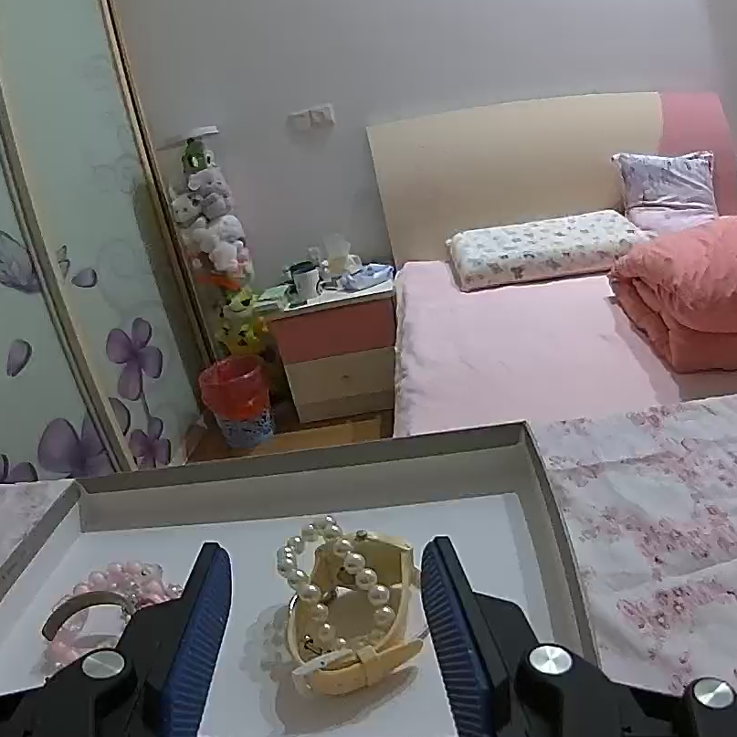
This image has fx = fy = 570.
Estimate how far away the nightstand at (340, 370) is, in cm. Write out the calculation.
Real size ≈ 46.4 cm
Edges: (327, 291), (348, 415)
Size in the image = √((348 − 327)² + (415 − 291)²) = 126 px
Depth = focal length × real size / size in the image = 570 × 46.4 / 126 = 209.9 cm
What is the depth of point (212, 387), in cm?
203.4
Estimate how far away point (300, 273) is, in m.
2.050
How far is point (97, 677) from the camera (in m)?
0.072
